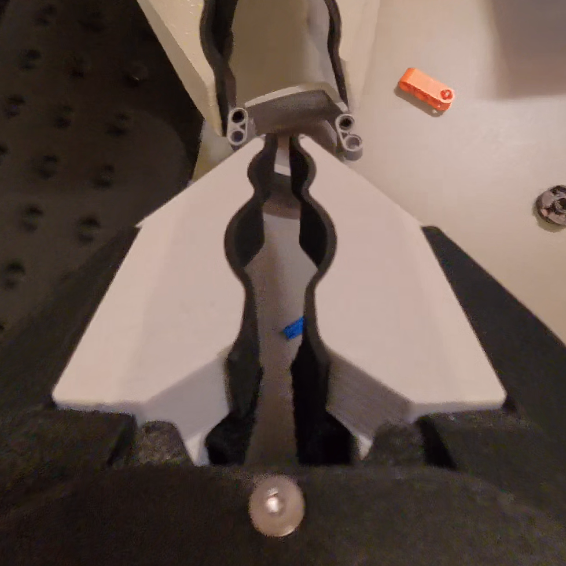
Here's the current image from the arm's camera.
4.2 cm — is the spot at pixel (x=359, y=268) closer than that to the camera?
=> no
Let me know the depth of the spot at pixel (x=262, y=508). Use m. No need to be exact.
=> 0.06 m
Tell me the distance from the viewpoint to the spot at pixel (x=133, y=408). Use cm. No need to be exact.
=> 7 cm
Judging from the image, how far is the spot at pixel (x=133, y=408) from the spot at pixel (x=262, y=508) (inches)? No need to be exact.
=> 1 in
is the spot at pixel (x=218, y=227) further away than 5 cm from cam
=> yes
